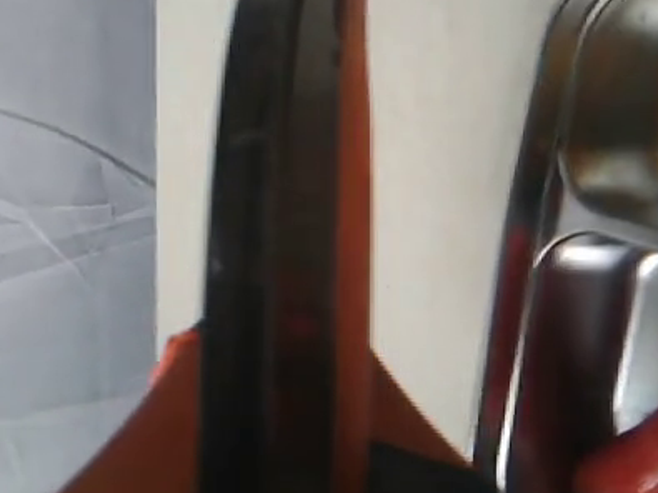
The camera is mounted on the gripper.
Can you tell me which is farther away, the spot at pixel 169,32 or the spot at pixel 440,235? Answer in a sentence.

Measured from the camera, the farther of the spot at pixel 169,32 and the spot at pixel 440,235 is the spot at pixel 169,32.

Say which is nearer to the lens: the spot at pixel 172,433 or the spot at pixel 25,425. Answer in a sentence.

From the camera's viewpoint, the closer of the spot at pixel 172,433 and the spot at pixel 25,425 is the spot at pixel 172,433.

Could you tell me how far apart the spot at pixel 25,425 and the spot at pixel 169,32 really are in m? Answer in a sentence.

In the real scene, the spot at pixel 25,425 and the spot at pixel 169,32 are separated by 0.318m, point to point.

Please tell me whether the spot at pixel 147,327 or the spot at pixel 512,75 is farther from the camera. Answer in a sentence.

Checking the spot at pixel 147,327 against the spot at pixel 512,75, the farther from the camera turns out to be the spot at pixel 147,327.

What's the depth to the spot at pixel 463,205 in m? Answer in a sentence.

From where the picture was taken, the spot at pixel 463,205 is about 0.371m away.

